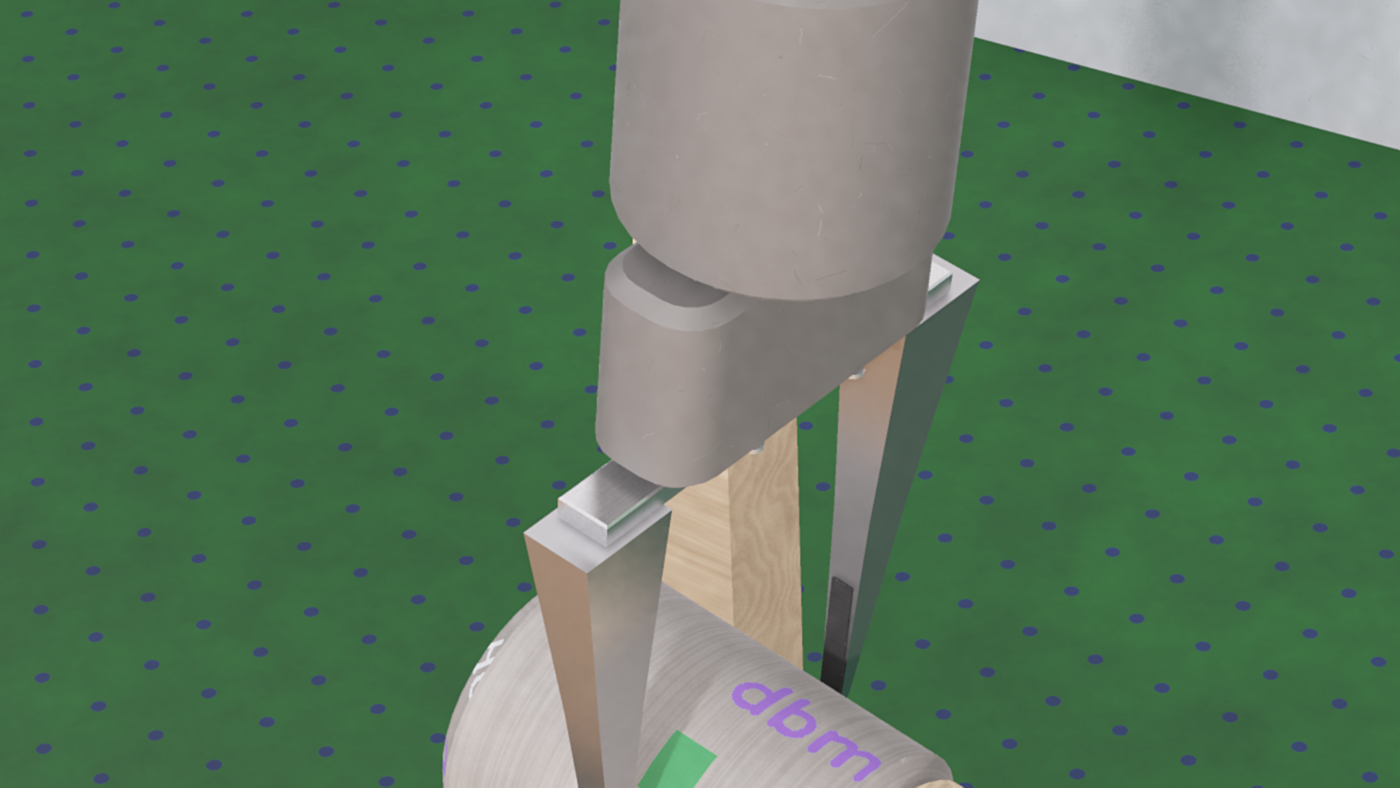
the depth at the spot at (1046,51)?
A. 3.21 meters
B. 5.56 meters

A

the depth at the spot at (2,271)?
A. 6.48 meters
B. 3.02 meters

B

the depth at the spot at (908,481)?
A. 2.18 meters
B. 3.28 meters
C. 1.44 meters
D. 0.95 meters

D

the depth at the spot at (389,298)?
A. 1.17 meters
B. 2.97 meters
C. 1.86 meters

B

